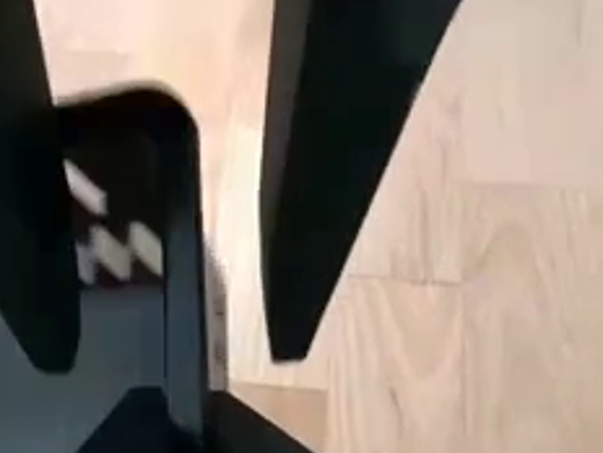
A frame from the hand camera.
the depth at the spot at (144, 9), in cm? 39 cm
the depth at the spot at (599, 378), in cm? 32 cm
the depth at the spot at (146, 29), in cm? 39 cm
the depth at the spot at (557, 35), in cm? 39 cm
